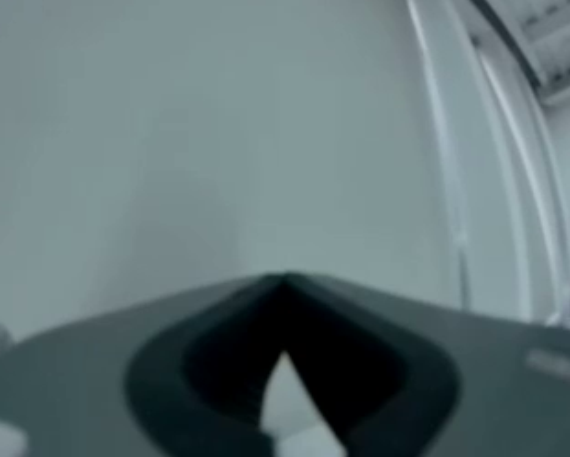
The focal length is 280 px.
Along the camera's viewing axis, the spot at (405, 19) is 39.4 inches out.
Seen from the camera, the spot at (427, 103) lies at a depth of 38.1 inches.
The camera sees the spot at (334, 151) at a depth of 25.2 inches.
The vector from the spot at (334, 151) to the spot at (405, 19) has a length of 38.7 inches.
